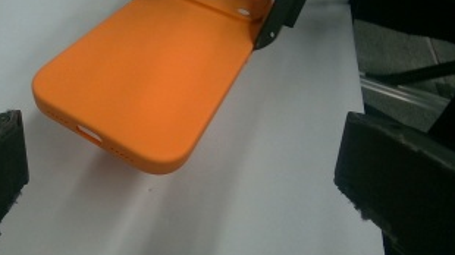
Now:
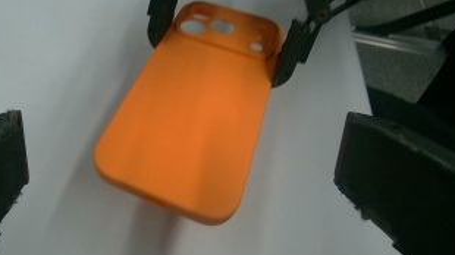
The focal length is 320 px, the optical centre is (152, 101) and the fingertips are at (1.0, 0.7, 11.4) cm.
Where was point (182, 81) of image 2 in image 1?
[151, 28]
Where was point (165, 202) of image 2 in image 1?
[109, 140]
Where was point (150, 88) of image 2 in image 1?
[113, 29]
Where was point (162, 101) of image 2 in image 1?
[122, 42]
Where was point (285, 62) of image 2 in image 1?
[269, 22]
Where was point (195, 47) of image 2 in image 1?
[176, 2]
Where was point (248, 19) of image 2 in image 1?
out of view
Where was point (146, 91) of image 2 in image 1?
[107, 31]
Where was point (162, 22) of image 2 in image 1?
out of view
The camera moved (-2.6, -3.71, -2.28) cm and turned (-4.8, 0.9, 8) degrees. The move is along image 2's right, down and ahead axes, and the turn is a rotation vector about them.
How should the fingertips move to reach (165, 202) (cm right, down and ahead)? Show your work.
In image 1: (109, 140)
Lens distortion: small
Corrected for the turn = (109, 140) rotated by (4.8, -0.9, -8) degrees = (108, 119)
Shift in y = 119 - 202 = -83 px
Pixels from centre = 119 - 101 = 18 px
Depth = (focal length * move down - pixels from centre * move ahead) / shift = (320 * (-3.71) - 18 * (-2.28)) / (-83) = (-1187.2 - (-41.04)) / (-83) = -1146.16 / (-83) = 13.8 cm
Right of the camera = (x - centre x) * depth / focal length = (165 - 152) * 13.8 / 320 = 0.6 cm
Down from the camera = (y - centre y) * depth / focal length = (202 - 101) * 13.8 / 320 = 4.4 cm
From the fingertips = (right, down, depth) - fingertips = (0.6, 4.4, 13.8) - (1.0, 0.7, 11.4) = (-0.4, 3.7, 2.4) cm
Would closing now pinch that exact spot? no
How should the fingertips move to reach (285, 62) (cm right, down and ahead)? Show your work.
In image 1: (269, 22)
Lens distortion: small
Corrected for the turn = (269, 22) rotated by (4.8, -0.9, -8) degrees = (252, -22)
Shift in y = -22 - 62 = -84 px
Pixels from centre = -22 - 101 = -123 px
Depth = (focal length * move down - pixels from centre * move ahead) / shift = (320 * (-3.71) - (-123) * (-2.28)) / (-84) = (-1187.2 - 280.44) / (-84) = -1467.64 / (-84) = 17.5 cm
Right of the camera = (x - centre x) * depth / focal length = (285 - 152) * 17.5 / 320 = 7.3 cm
Down from the camera = (y - centre y) * depth / focal length = (62 - 101) * 17.5 / 320 = -2.1 cm
From the fingertips = (right, down, depth) - fingertips = (7.3, -2.1, 17.5) - (1.0, 0.7, 11.4) = (6.3, -2.8, 6.1) cm
Would closing now pinch that exact spot? no
